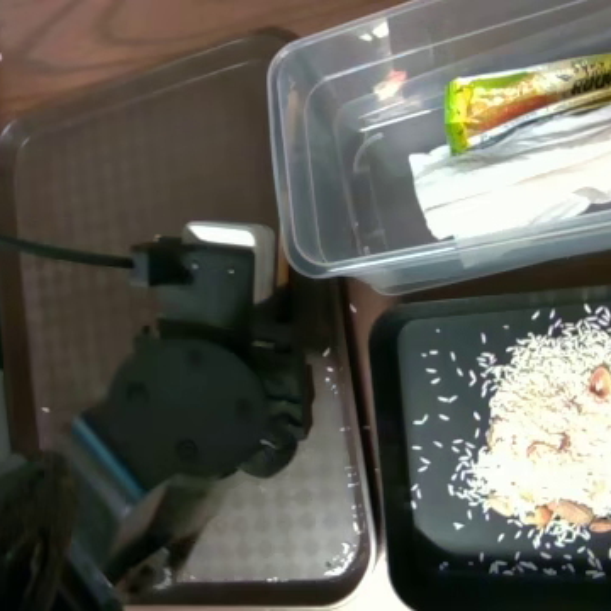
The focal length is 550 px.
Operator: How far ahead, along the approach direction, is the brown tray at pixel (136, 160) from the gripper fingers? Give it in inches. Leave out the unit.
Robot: 14.7
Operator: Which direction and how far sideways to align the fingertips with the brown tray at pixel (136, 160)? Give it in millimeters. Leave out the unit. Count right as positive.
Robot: -164
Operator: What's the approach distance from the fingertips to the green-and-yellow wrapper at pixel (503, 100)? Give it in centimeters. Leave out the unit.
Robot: 27.6
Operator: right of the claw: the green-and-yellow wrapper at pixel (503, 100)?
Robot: yes
